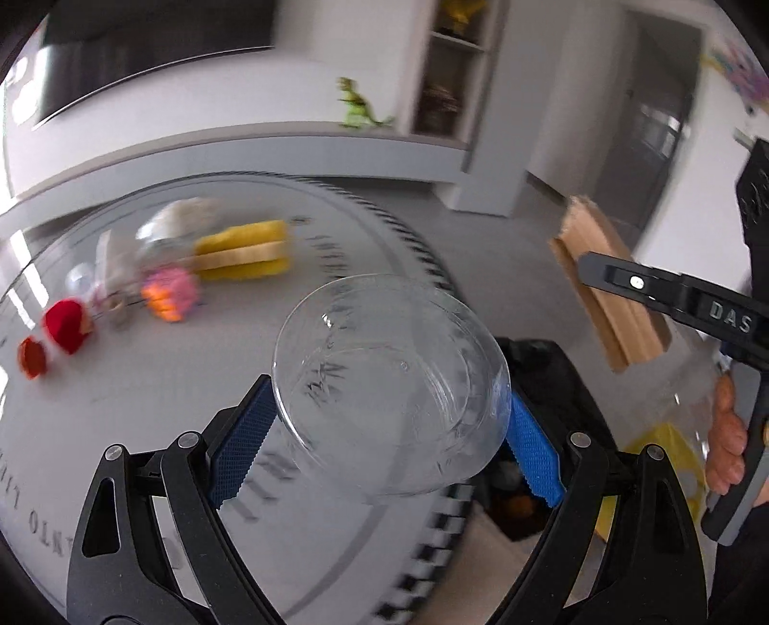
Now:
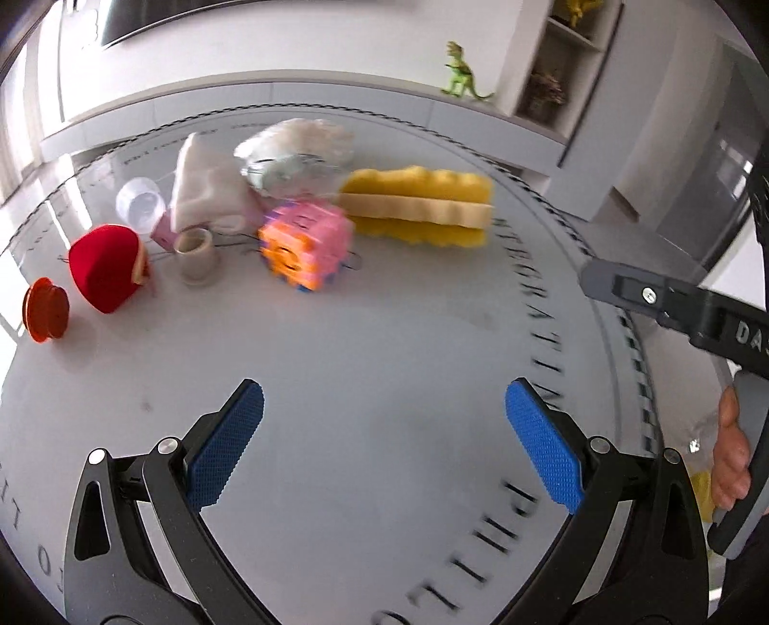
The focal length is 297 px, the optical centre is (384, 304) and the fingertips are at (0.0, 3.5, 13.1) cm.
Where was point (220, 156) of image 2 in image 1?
[126, 243]
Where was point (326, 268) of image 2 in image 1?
[181, 308]
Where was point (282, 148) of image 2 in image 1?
[169, 227]
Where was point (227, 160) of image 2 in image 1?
[130, 245]
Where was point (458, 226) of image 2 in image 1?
[260, 261]
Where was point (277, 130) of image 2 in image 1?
[165, 213]
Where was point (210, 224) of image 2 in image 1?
[122, 291]
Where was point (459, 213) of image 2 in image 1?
[256, 253]
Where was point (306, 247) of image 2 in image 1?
[165, 297]
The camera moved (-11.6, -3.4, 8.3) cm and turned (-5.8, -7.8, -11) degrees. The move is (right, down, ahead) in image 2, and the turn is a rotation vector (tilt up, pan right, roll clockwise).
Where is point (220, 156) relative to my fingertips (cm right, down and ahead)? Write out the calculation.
Match in image 1: (126, 243)
Lens distortion: too large to triangulate
Estimated depth: about 16.6 cm
Right of the camera: about -11.5 cm
Down from the camera: about -10.4 cm
Offset = (right, down, depth) - fingertips = (-11.5, -10.4, 16.6) - (0.0, 3.5, 13.1) = (-11.5, -13.9, 3.5) cm
If I closed now, would that point be between the fingertips? no
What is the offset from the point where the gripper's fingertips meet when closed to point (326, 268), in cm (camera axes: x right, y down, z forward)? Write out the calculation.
Match in image 1: (181, 308)
Lens distortion: too large to triangulate
Estimated depth: about 16.4 cm
Right of the camera = (x - centre x) * depth / focal length = (326 - 384) * 16.4 / 297 = -3.2 cm
Down from the camera = (y - centre y) * depth / focal length = (268 - 304) * 16.4 / 297 = -2.0 cm
Offset = (right, down, depth) - fingertips = (-3.2, -2.0, 16.4) - (0.0, 3.5, 13.1) = (-3.2, -5.5, 3.3) cm
If I closed now, would that point be between the fingertips? no
